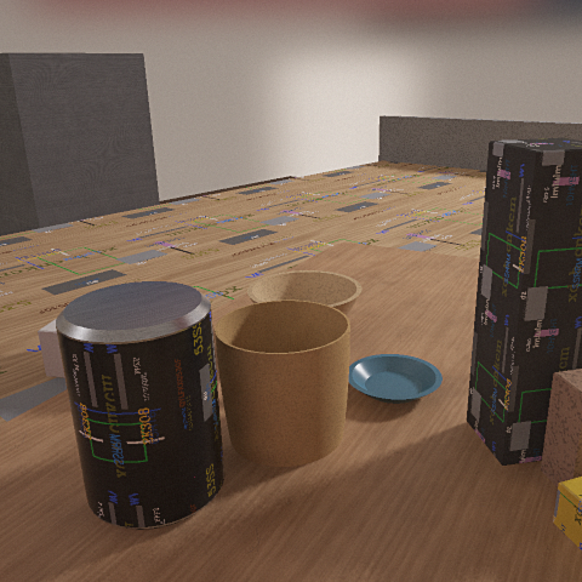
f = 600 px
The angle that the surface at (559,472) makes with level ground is 90°.
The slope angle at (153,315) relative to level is 0°.
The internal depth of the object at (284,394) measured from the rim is 69 millimeters.
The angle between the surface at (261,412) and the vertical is 3°.
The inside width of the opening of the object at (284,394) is 77 millimeters.
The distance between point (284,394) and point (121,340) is 101 millimeters.
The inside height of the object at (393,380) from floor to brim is 8 millimeters.
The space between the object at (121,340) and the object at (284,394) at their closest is 10 millimeters.
